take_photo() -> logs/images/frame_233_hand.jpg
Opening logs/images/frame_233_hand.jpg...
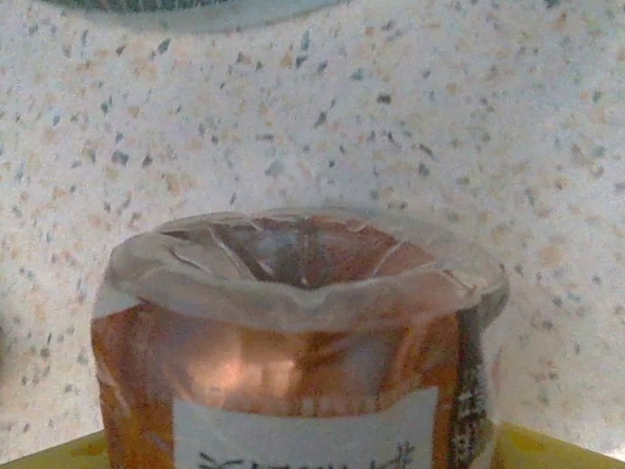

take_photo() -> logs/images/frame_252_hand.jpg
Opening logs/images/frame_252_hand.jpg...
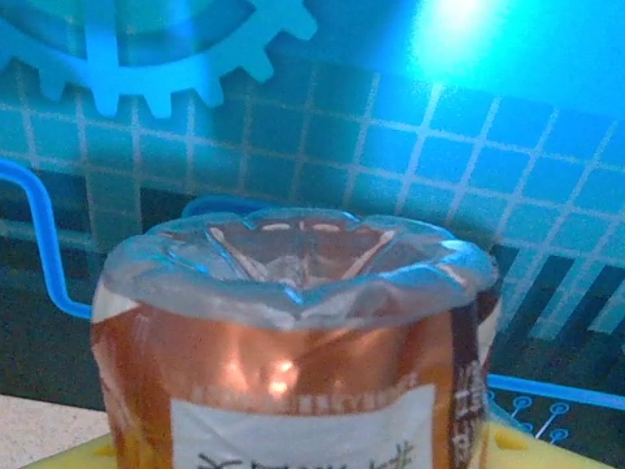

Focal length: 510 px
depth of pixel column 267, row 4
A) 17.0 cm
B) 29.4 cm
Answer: B)
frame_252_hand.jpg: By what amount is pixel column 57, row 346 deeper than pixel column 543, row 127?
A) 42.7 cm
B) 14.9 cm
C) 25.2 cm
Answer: B)
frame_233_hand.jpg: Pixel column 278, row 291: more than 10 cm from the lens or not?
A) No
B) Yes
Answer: A)
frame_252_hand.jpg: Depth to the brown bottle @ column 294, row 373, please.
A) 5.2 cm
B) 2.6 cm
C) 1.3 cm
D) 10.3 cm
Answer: A)
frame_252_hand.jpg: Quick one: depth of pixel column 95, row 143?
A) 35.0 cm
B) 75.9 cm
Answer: A)
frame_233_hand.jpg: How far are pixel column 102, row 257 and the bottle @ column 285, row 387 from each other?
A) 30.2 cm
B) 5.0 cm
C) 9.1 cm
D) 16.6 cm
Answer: C)
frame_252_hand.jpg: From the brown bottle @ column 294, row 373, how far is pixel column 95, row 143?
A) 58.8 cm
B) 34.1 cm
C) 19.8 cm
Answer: B)
